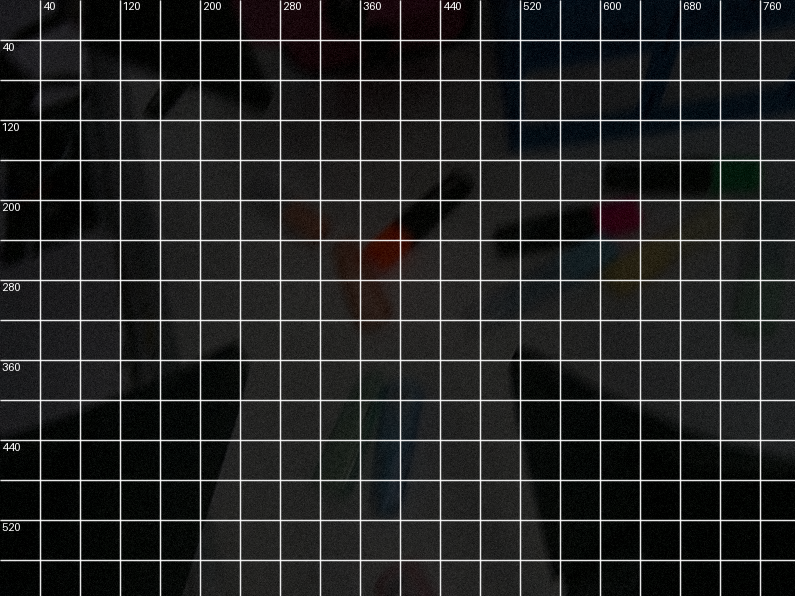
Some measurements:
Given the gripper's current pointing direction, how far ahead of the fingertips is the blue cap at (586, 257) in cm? 16.2 cm forward.
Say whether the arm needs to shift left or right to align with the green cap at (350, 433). Confirmed: left.
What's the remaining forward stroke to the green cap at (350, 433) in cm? Around 5.6 cm to go.
